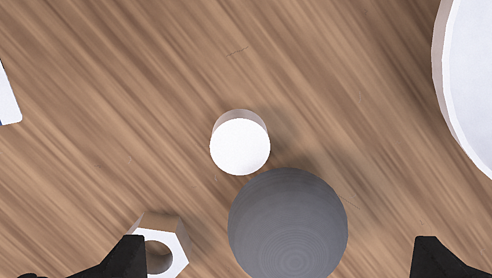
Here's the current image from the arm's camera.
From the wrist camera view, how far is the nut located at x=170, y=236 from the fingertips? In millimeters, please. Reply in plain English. The gap between the jaw tips and the nut located at x=170, y=236 is about 139 mm.
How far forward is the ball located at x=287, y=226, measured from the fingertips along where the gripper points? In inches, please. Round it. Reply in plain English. The along-axis distance from the fingertips to the ball located at x=287, y=226 works out to 3 in.
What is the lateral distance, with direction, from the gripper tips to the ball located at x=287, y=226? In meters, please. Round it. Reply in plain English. The left/right gap between the gripper fingers and the ball located at x=287, y=226 measures 0.01 m right.
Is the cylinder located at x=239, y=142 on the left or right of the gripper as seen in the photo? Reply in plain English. The side of the gripper that the cylinder located at x=239, y=142 is on is the left.
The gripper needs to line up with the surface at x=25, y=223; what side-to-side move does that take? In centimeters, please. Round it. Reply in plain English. Taken left-right from the claw, the surface at x=25, y=223 is located 15 cm left.
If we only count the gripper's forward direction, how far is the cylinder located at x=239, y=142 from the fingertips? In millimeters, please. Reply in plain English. In the pointing direction, the distance still to close between the jaws and the cylinder located at x=239, y=142 is 111 mm.
